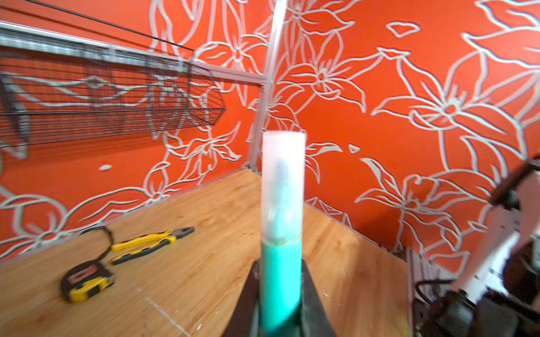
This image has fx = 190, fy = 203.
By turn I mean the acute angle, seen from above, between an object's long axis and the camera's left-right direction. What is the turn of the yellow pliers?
14 deg
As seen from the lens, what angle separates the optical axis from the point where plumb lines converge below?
64 deg
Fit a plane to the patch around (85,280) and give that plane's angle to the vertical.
76 deg
